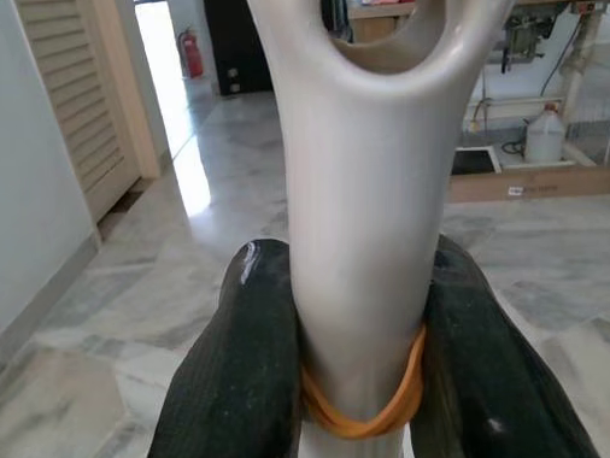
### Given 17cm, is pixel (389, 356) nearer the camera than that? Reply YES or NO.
YES.

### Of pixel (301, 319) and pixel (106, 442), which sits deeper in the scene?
Pixel (106, 442).

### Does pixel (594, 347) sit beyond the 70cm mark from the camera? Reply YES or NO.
YES.

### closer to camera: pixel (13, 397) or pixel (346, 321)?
Pixel (346, 321).

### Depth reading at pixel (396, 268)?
6.3cm.

